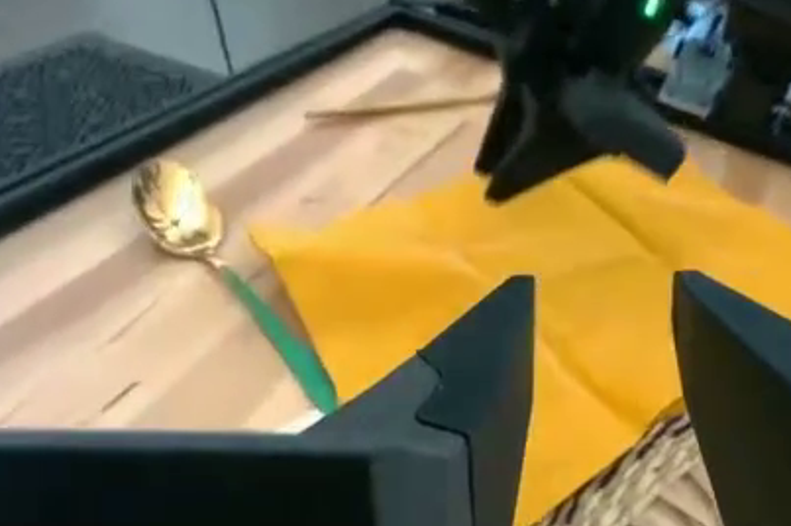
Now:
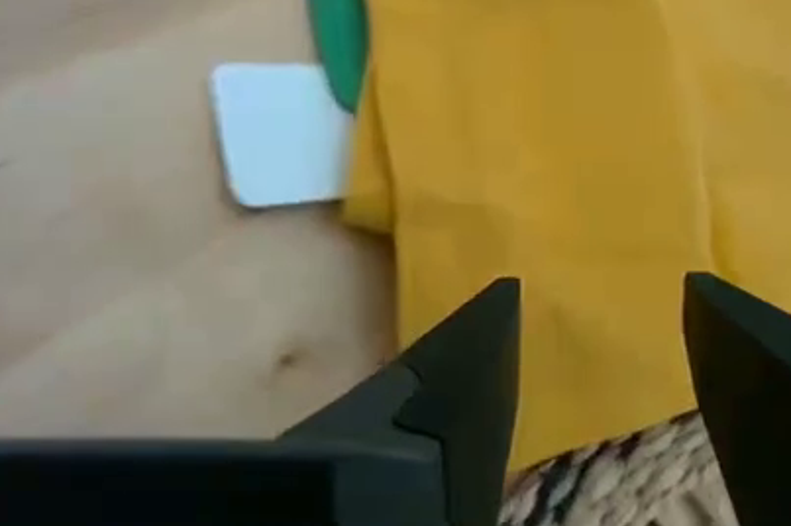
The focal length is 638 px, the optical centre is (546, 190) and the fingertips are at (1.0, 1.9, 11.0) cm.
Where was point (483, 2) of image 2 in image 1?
[379, 335]
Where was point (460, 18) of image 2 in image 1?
[370, 349]
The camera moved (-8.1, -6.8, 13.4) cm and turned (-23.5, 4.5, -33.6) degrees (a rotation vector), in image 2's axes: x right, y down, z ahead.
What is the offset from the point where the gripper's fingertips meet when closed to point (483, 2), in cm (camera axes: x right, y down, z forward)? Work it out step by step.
Match in image 1: (379, 335)
Lens distortion: small
Corrected for the turn = (379, 335) rotated by (23.5, -4.5, 33.6) degrees = (344, -54)
Parallax in x = 344 - 483 = -139 px
Pixels from centre = 344 - 546 = -202 px
Depth = (focal length × move right - pixels from centre × move ahead) / parallax = (638 × (-8.1) - (-202) × 13.4) / (-139) = (-5167.8 - (-2706.8)) / (-139) = -2461 / (-139) = 17.7 cm
Right of the camera = (x - centre x) × depth / focal length = (483 - 546) × 17.7 / 638 = -1.7 cm
Down from the camera = (y - centre y) × depth / focal length = (2 - 190) × 17.7 / 638 = -5.2 cm
From the fingertips = (right, down, depth) - fingertips = (-1.7, -5.2, 17.7) - (1.0, 1.9, 11.0) = (-2.7, -7.1, 6.7) cm
Between the fingers? no
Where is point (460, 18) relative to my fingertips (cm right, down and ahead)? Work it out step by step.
Match in image 1: (370, 349)
Lens distortion: small
Corrected for the turn = (370, 349) rotated by (23.5, -4.5, 33.6) degrees = (329, -47)
Parallax in x = 329 - 460 = -131 px
Pixels from centre = 329 - 546 = -217 px
Depth = (focal length × move right - pixels from centre × move ahead) / parallax = (638 × (-8.1) - (-217) × 13.4) / (-131) = (-5167.8 - (-2907.8)) / (-131) = -2260 / (-131) = 17.3 cm
Right of the camera = (x - centre x) × depth / focal length = (460 - 546) × 17.3 / 638 = -2.3 cm
Down from the camera = (y - centre y) × depth / focal length = (18 - 190) × 17.3 / 638 = -4.7 cm
From the fingertips = (right, down, depth) - fingertips = (-2.3, -4.7, 17.3) - (1.0, 1.9, 11.0) = (-3.3, -6.6, 6.3) cm
Between the fingers? no
